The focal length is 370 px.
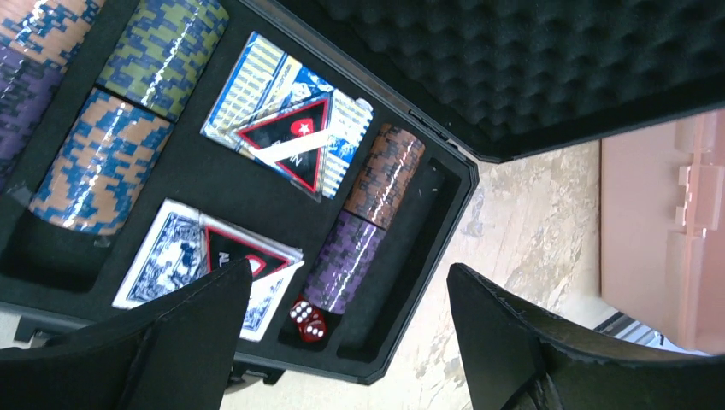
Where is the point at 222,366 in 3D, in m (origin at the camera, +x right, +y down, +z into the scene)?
(-0.046, 0.051, 0.117)

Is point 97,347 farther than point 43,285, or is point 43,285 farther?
point 43,285

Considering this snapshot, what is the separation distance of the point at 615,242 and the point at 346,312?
16.14 inches

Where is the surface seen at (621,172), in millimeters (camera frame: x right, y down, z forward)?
(316, -42, 454)

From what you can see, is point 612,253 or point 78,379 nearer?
point 78,379

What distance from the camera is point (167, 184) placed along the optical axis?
0.678 ft

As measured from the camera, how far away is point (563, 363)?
2.46 inches

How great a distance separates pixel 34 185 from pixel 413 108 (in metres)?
0.22

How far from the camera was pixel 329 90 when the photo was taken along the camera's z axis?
23.2cm

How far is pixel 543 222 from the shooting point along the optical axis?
454 mm

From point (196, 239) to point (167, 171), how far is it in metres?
0.04

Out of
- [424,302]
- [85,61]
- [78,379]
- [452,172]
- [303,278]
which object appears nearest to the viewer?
[78,379]

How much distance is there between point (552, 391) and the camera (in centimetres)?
6.6

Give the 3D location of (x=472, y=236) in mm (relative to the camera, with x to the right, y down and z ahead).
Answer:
(114, 32, 402)

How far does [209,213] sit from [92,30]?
0.11 m

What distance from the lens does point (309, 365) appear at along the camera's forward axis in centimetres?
27.7

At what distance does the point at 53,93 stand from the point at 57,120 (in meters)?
0.01

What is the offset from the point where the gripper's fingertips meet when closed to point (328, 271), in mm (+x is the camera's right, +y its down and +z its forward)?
(-19, 20, 105)

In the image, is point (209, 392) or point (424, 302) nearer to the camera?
point (209, 392)

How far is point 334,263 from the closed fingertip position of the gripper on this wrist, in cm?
10.7

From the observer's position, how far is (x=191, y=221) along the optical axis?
0.21 m

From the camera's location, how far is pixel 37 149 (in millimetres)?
175

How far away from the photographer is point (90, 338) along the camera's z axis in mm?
71

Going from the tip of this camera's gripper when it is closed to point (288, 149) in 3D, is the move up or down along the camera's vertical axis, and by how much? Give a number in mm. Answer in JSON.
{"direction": "up", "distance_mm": 59}

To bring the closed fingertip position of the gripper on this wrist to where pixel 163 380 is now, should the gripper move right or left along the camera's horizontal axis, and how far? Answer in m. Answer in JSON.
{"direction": "left", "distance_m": 0.039}

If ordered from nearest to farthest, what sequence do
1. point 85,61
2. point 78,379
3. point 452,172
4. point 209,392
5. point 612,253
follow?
point 78,379
point 209,392
point 85,61
point 452,172
point 612,253

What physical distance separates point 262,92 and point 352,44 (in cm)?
6.8
